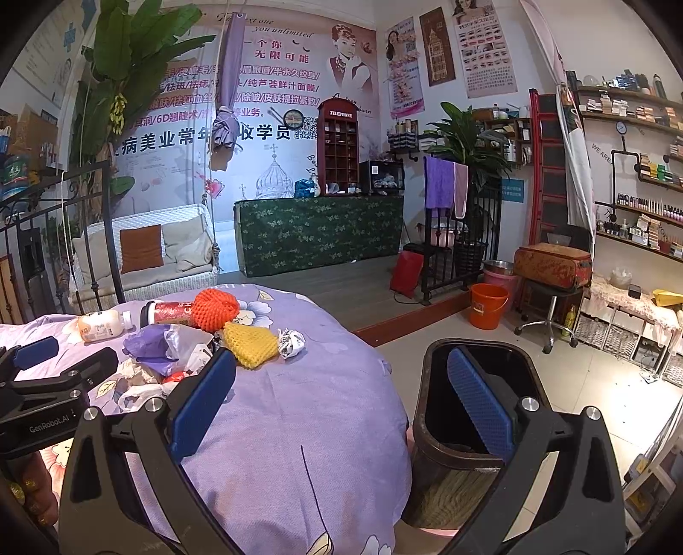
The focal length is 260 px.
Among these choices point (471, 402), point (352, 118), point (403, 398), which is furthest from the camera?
point (352, 118)

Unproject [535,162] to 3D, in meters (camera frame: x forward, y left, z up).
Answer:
(1.495, -1.498, 0.887)

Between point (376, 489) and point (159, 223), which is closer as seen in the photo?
point (376, 489)

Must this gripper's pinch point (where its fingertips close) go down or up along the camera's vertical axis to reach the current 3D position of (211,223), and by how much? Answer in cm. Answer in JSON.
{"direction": "up", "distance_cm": 41.7}

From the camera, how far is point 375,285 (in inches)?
85.42

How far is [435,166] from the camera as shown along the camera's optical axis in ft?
4.789

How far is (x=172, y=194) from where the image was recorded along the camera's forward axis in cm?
221.5

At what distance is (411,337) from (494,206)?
58.16 inches

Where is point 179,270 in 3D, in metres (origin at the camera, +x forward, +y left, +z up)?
(1.440, 1.034, 0.041)

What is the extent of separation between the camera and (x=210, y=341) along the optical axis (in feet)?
0.988

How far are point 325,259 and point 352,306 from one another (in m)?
1.067

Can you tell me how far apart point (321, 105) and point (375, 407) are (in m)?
3.280

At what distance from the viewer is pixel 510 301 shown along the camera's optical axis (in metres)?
1.800

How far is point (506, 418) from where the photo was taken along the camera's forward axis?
0.062 m

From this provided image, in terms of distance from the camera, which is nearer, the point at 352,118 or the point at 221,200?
the point at 221,200

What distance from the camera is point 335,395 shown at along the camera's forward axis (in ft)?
0.943

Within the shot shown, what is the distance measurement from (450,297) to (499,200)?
42.21 inches

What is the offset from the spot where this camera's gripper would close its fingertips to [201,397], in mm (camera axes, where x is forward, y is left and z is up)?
(-50, 53, -8)

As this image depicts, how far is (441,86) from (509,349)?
2982mm

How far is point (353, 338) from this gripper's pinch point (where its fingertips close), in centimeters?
29.9

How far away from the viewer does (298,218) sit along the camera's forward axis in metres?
2.524

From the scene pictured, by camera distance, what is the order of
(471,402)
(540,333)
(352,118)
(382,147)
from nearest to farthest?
(471,402)
(540,333)
(352,118)
(382,147)

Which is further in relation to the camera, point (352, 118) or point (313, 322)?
point (352, 118)

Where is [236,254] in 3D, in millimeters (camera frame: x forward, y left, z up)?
(2730, 1170, 250)

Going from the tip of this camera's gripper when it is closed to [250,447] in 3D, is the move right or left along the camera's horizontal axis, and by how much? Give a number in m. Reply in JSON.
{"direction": "left", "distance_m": 0.089}

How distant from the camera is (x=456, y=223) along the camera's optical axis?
172.1cm

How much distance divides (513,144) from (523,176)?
0.289 m
